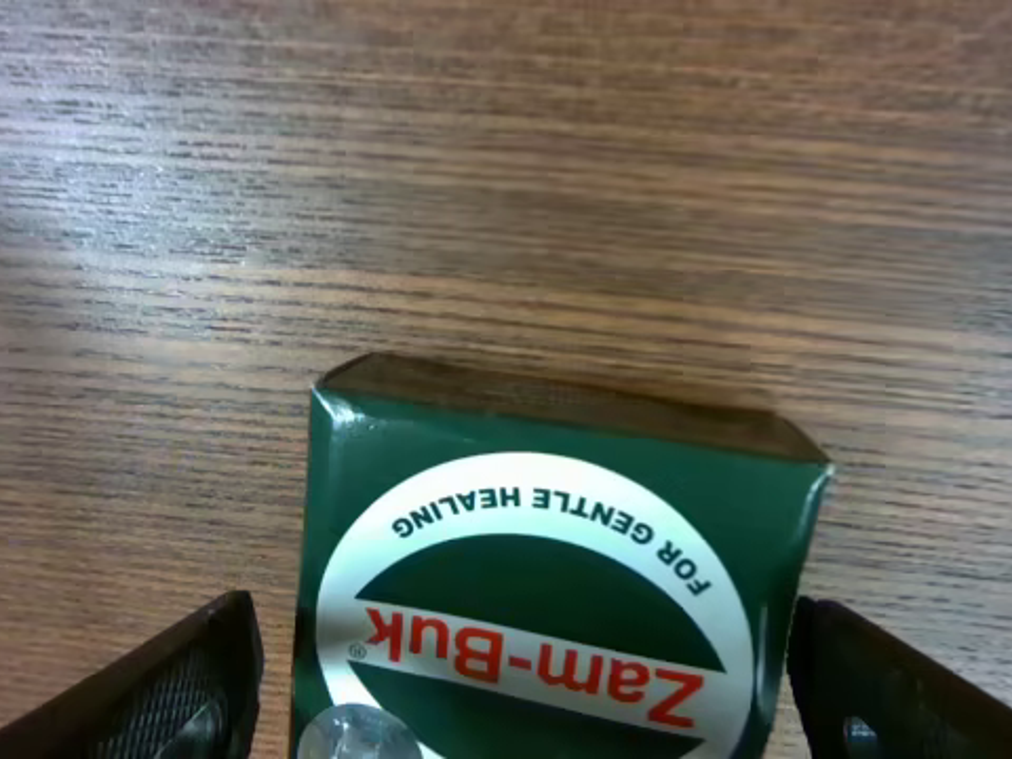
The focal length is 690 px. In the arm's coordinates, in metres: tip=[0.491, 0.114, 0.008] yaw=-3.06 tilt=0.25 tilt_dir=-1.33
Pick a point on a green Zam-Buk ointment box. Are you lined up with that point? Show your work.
Green Zam-Buk ointment box: pixel (559, 526)
Going straight down, the gripper lands at: (540, 628)
Error right in the picture ~ 0.004 m
Error up in the picture ~ 0.020 m
Picture right, in the arm's axes = (cos(yaw), sin(yaw)) = (cos(-3.06), sin(-3.06)) = (-0.997, -0.082)
Picture up, in the arm's axes = (-sin(yaw), cos(yaw)) = (0.082, -0.997)
Move = error right * picture right + error up * picture up = 0.004 * (-0.997, -0.082) + 0.020 * (0.082, -0.997) = (-0.002, -0.020) m
Goal = tip + move = (0.491, 0.114) + (-0.002, -0.020) = (0.489, 0.094) m
Distance to move = sqrt((-0.002)**2 + (-0.020)**2) = 0.02010 m
Lined up (within 0.02 m)? 0.02010 >= 0.02, so no
